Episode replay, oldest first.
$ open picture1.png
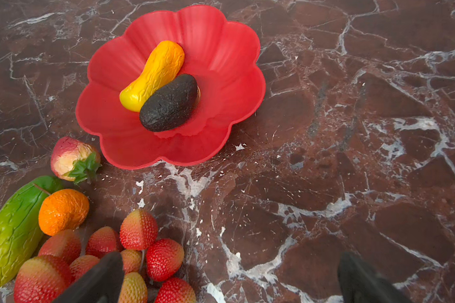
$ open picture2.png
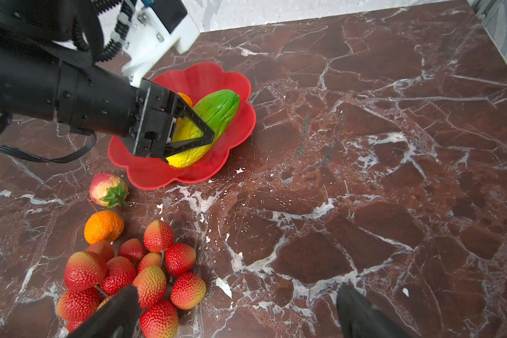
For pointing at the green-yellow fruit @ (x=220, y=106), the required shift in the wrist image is up.
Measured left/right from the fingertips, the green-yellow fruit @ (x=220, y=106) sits 17 mm left.
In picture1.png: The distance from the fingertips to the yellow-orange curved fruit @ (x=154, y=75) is 271 mm.
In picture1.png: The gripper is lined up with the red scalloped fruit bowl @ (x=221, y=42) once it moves 7 mm left and 57 mm up.
